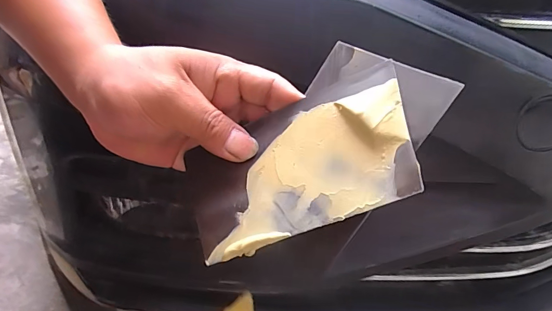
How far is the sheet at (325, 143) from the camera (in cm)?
21.6
